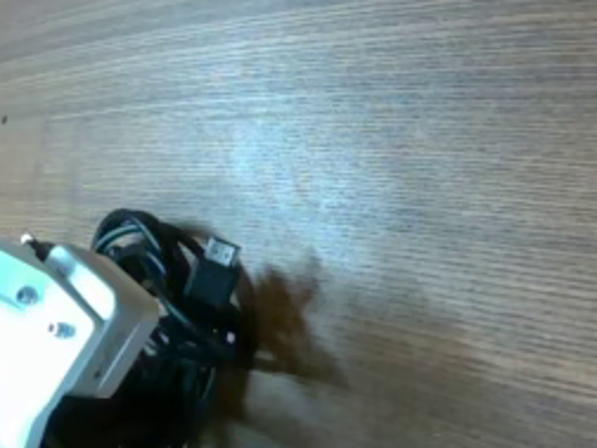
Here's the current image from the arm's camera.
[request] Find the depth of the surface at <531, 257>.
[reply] ~29.4cm.
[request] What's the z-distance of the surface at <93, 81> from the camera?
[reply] ~44.9cm.
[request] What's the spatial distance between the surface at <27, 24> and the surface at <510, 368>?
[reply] ~37.8cm.
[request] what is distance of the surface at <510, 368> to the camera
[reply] ~29.3cm.
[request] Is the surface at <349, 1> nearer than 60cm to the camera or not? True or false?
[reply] True.
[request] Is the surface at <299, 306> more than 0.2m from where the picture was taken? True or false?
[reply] True.
